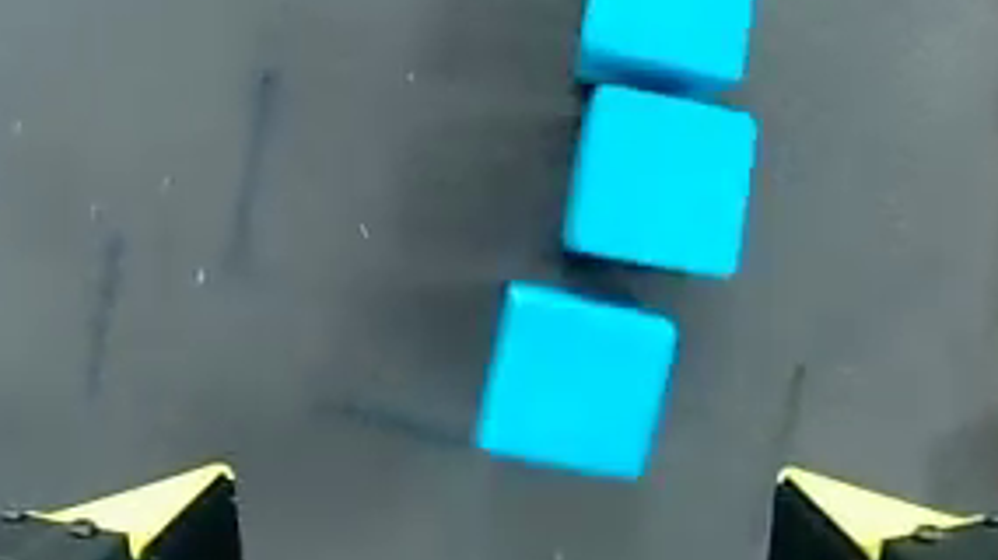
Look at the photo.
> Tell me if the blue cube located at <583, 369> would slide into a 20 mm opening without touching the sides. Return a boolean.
False
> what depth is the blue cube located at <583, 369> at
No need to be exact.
From the viewpoint of this photo, the blue cube located at <583, 369> is 0.13 m away.
